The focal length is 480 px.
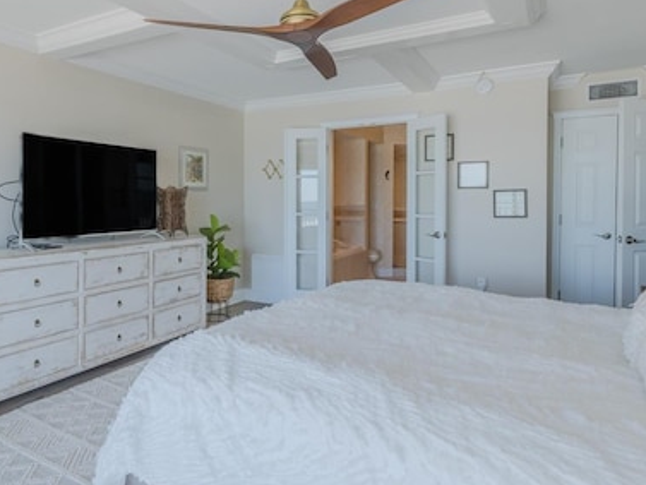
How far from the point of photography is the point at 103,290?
328 cm

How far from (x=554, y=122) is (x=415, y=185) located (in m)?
1.39

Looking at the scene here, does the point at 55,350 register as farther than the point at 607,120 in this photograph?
No

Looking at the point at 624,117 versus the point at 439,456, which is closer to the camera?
the point at 439,456

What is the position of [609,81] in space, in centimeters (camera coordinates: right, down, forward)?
(254, -150, 486)

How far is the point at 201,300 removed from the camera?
4329mm

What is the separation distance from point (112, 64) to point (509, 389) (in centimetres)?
370

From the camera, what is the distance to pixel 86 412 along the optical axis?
2.70 m

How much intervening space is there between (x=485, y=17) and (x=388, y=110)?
2.00 meters

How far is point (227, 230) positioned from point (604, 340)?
12.6 ft

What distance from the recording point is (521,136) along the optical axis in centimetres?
465

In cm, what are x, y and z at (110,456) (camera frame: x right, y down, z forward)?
(-72, 72, 158)

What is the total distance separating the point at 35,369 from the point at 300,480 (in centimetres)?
230

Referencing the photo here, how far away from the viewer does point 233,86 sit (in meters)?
4.81

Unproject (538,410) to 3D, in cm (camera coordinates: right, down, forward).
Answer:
(55, 44, 144)

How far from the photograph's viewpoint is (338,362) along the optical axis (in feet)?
5.46

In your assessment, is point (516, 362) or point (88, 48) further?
point (88, 48)

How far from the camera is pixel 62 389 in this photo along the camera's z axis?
2.98 m

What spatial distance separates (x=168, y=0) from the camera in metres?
2.49

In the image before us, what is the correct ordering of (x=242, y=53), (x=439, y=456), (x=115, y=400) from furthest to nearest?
1. (x=242, y=53)
2. (x=115, y=400)
3. (x=439, y=456)

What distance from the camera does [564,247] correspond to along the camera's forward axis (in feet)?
16.6

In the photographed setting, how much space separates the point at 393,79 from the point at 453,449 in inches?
164

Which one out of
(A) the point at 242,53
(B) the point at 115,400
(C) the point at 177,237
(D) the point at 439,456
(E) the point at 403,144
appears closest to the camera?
(D) the point at 439,456
